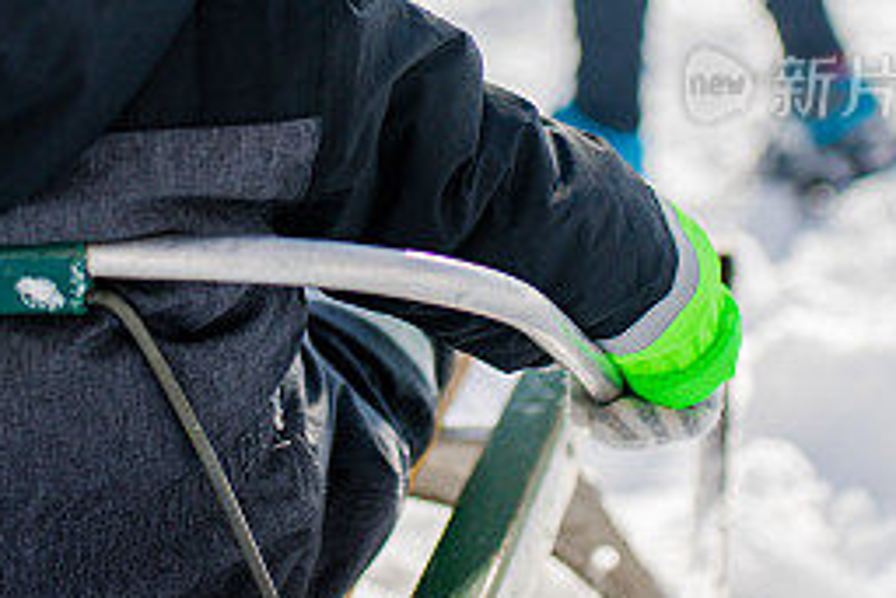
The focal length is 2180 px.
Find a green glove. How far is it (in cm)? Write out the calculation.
Position in the image: (684, 337)
Endpoints: (656, 403), (715, 253)
Size in pixels = sqrt((715 - 656)^2 + (403 - 253)^2) = 161 px
True size: about 8.3 cm
Depth = focal length * true size / size in pixels = 2180 * 8.3 / 161 = 112.4 cm
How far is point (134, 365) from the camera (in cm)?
94.7
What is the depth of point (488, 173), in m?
0.998
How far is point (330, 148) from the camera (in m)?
0.935
